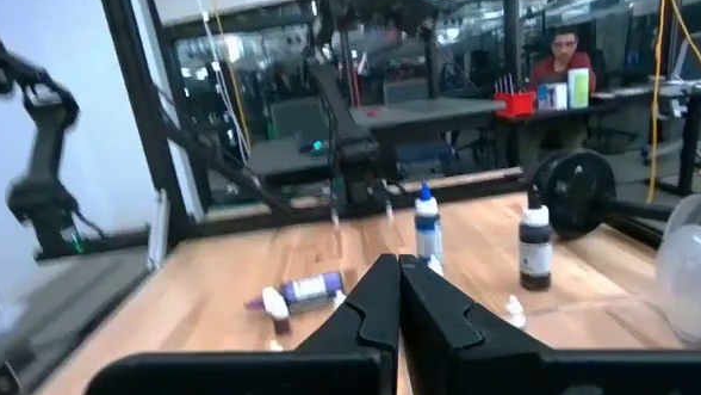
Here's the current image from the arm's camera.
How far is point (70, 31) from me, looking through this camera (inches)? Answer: about 109.1 inches
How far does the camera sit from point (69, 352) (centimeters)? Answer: about 45.9 centimeters
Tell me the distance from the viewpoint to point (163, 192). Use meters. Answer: about 0.749 meters
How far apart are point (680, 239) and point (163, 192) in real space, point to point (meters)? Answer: about 0.773 meters
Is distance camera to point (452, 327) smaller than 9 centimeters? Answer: yes
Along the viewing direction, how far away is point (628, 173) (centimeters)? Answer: about 323.2 centimeters
